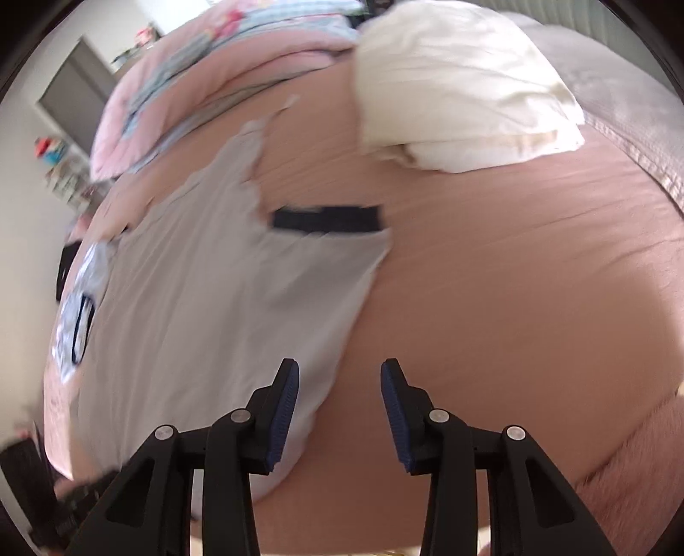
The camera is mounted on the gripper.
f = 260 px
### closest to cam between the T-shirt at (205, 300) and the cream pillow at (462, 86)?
The cream pillow.

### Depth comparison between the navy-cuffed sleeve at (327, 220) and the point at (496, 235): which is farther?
The navy-cuffed sleeve at (327, 220).

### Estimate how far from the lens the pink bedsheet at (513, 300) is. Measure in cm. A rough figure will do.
About 13cm.

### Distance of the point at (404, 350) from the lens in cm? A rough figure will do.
About 14cm.

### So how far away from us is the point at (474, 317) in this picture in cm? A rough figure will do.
About 13cm.

